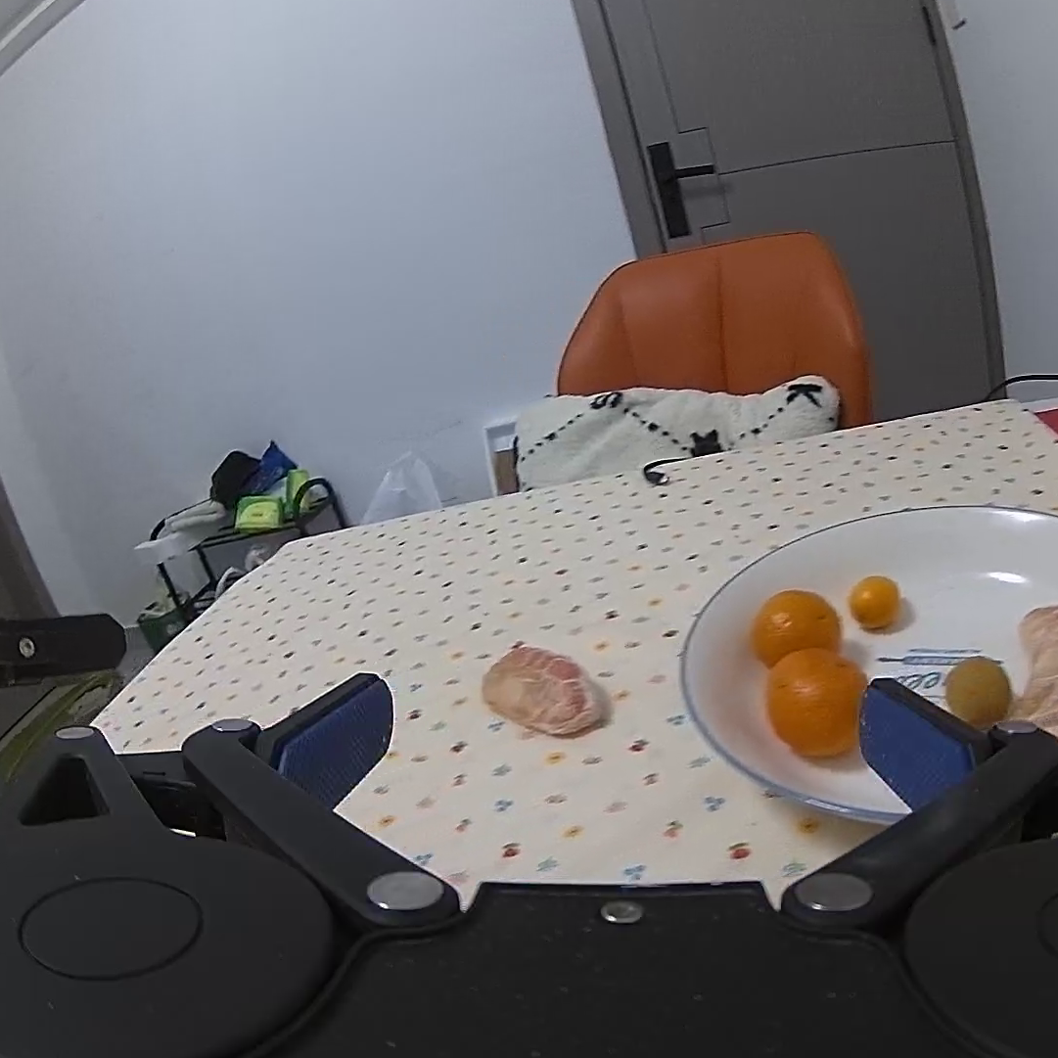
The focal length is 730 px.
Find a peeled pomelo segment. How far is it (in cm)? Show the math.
Position in the image: (538, 688)
Edges: (534, 730), (557, 653)
Apparent size = √((557 - 534)² + (730 - 653)²) = 80 px
True size ≈ 3.9 cm
Depth = focal length · true size / apparent size = 730 · 3.9 / 80 = 35.6 cm
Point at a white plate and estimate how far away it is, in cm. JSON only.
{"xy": [973, 569], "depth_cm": 32.7}
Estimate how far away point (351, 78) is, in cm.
160.1
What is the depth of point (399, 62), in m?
1.581
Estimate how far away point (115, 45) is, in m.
1.552
